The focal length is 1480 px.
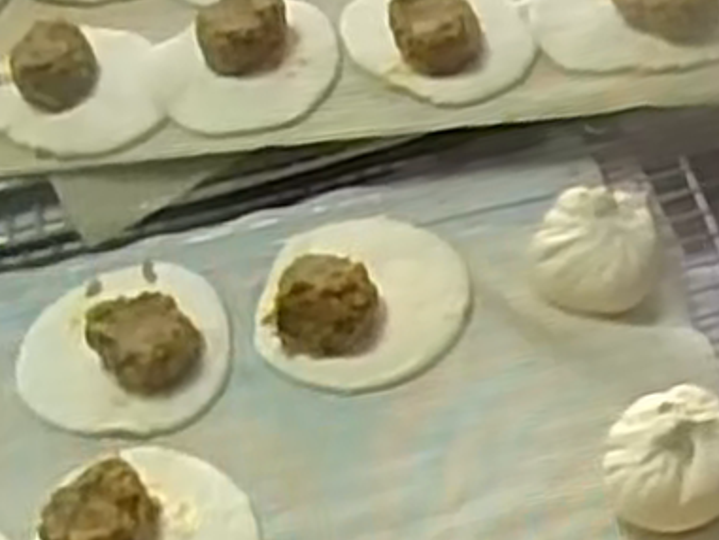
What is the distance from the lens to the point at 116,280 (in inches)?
27.62

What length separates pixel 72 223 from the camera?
0.736 m

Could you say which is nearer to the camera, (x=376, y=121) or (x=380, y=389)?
(x=380, y=389)

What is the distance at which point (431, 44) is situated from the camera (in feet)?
2.321

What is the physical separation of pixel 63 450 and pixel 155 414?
1.64 inches

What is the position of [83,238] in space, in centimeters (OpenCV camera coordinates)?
(-13.4, -1.6, 74.1)

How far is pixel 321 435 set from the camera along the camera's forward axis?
63.7cm

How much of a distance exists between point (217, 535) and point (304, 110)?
0.216 m

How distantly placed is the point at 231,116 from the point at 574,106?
0.544 ft

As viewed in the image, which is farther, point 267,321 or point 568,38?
point 568,38

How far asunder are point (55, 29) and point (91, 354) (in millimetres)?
171

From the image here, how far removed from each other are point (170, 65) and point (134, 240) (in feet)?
0.298

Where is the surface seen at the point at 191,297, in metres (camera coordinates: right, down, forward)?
(-0.076, 0.012, 0.685)

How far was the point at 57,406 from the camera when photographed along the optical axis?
26.10 inches

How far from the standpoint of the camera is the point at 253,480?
62.2 cm

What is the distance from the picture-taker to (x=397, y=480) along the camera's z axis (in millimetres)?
618

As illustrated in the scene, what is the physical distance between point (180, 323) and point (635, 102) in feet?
0.780

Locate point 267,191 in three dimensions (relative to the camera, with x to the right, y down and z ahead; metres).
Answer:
(-0.045, -0.039, 0.735)

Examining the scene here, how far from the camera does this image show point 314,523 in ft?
1.997

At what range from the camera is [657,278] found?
2.129ft

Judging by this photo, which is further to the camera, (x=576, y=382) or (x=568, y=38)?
(x=568, y=38)
